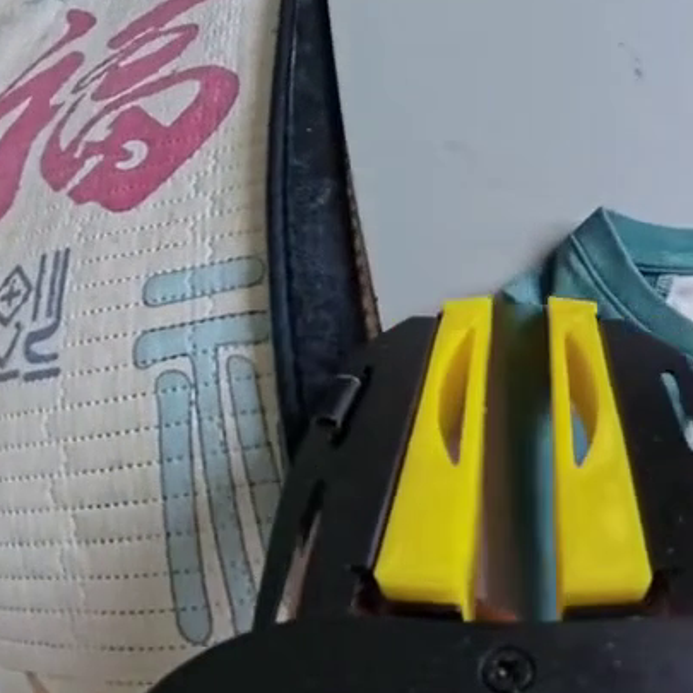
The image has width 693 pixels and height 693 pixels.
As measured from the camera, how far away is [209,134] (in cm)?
36.3

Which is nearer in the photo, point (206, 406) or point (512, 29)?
point (206, 406)

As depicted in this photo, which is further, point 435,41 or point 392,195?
point 435,41

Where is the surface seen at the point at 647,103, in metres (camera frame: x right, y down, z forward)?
(0.238, -0.204, 0.309)

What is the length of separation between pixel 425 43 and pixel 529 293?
245 millimetres

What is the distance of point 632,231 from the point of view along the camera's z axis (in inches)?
10.15

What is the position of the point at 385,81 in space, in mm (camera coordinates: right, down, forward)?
(19, -200, 336)

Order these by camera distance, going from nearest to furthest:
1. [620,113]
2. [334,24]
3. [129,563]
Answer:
[129,563] < [620,113] < [334,24]

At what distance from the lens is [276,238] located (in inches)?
12.09

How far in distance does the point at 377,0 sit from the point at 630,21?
259 millimetres

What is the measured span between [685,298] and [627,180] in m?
0.10

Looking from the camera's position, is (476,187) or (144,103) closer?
(476,187)

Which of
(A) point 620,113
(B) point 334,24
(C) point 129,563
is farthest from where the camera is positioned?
(B) point 334,24

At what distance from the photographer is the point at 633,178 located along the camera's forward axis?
0.28m

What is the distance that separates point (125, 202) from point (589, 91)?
0.37 metres

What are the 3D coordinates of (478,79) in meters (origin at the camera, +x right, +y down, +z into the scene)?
(0.092, -0.208, 0.330)

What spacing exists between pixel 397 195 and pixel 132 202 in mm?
202

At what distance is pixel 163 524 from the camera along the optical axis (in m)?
0.26

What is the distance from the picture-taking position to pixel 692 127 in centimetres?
29.7

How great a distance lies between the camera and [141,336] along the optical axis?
1.003 ft

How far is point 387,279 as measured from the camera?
277 millimetres

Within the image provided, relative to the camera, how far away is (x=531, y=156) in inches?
11.72

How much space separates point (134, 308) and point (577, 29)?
1.434 ft
